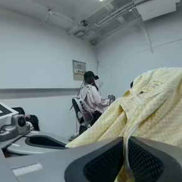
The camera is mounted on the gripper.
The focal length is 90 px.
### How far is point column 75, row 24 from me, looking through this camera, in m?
~2.232 m.

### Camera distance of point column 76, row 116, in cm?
~250.5 cm.

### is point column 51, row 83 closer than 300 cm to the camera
Yes.

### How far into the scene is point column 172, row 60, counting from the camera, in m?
~1.477 m.

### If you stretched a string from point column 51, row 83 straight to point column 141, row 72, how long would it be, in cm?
~214.4 cm.

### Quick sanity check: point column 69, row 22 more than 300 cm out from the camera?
No.

